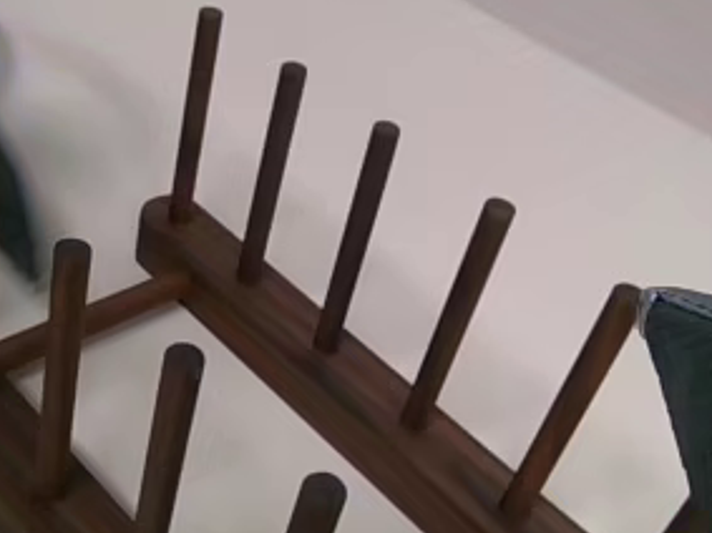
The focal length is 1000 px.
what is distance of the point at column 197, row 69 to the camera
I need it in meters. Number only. 0.309
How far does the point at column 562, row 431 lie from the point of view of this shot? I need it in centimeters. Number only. 26.4
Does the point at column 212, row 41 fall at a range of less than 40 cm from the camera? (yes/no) yes
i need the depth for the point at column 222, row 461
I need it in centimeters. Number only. 28.5
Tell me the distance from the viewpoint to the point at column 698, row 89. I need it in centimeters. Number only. 58.1
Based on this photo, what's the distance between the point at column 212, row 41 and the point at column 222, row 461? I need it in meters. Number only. 0.130
